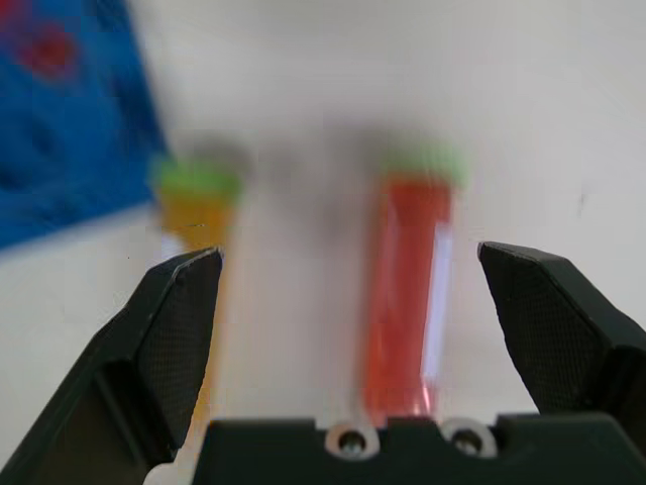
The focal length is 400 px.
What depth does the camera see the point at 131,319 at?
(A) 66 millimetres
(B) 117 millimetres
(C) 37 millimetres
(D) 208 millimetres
(A) 66 millimetres

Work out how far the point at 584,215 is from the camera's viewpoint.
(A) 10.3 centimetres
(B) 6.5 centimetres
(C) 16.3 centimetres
(C) 16.3 centimetres

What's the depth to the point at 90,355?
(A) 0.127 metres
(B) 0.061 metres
(B) 0.061 metres

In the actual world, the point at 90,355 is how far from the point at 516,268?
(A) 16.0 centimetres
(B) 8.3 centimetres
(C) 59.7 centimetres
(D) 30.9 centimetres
(B) 8.3 centimetres

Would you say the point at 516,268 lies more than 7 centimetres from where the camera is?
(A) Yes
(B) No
(A) Yes

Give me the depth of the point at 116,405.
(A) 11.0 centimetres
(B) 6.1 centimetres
(B) 6.1 centimetres

